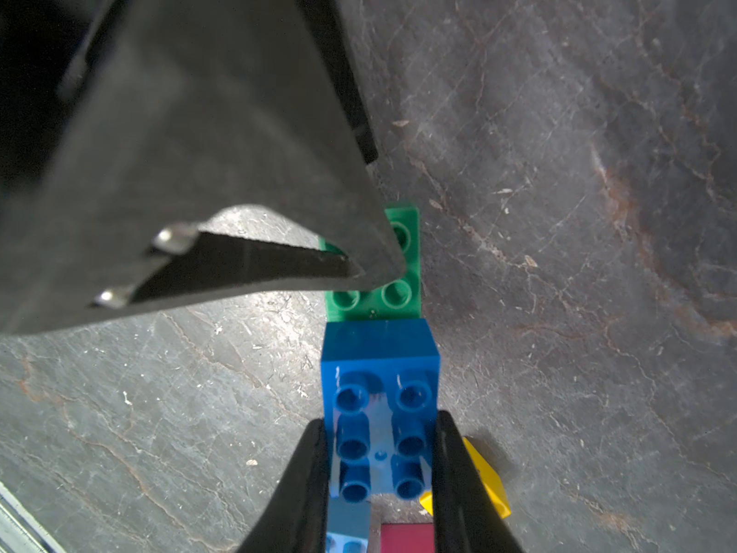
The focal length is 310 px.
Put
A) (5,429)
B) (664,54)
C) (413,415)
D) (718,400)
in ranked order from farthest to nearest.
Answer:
(5,429) > (718,400) > (664,54) > (413,415)

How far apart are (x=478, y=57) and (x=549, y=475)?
0.190m

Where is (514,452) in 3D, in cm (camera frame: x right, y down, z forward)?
(7.6, 8.5, 16.3)

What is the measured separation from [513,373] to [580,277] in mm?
51

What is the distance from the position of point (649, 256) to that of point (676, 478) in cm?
11.8

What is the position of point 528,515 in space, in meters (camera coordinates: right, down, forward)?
(0.090, 0.125, 0.176)

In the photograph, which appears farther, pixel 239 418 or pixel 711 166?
pixel 239 418

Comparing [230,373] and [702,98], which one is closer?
[702,98]

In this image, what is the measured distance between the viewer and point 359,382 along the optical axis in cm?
8.1

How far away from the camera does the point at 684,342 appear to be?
5.46 inches

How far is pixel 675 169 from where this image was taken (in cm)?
11.8

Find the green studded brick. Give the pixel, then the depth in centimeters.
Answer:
[402, 292], 9.9 centimeters

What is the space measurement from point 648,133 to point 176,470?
0.278m

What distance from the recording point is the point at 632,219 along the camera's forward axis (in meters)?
0.125

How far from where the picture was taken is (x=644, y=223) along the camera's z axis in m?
0.125

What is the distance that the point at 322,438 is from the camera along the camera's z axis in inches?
3.39

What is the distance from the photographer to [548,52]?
0.110 metres

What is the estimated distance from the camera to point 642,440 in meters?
0.156
